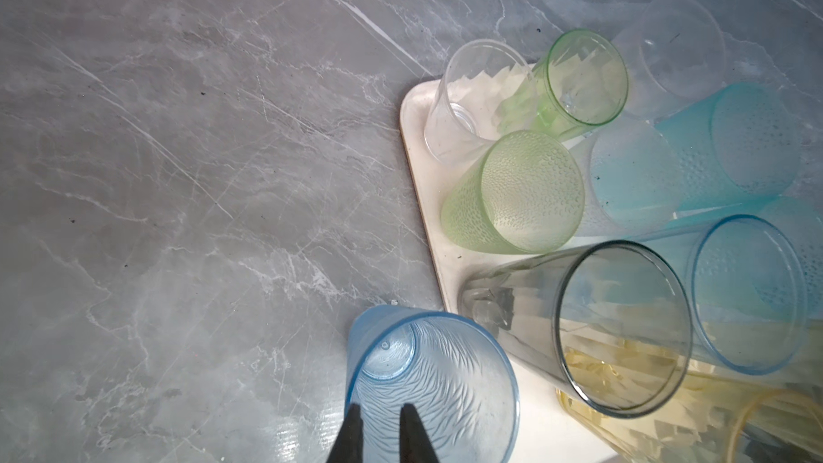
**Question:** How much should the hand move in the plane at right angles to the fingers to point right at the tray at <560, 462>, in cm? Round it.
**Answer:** right: 17 centimetres, down: 21 centimetres

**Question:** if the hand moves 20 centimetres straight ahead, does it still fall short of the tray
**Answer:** no

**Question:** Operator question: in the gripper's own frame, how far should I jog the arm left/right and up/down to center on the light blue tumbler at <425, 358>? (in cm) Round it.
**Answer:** right: 4 centimetres, down: 10 centimetres

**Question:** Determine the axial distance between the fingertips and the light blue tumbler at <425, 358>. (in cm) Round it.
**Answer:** 13 centimetres

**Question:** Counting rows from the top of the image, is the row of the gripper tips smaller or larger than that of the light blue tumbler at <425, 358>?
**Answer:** larger

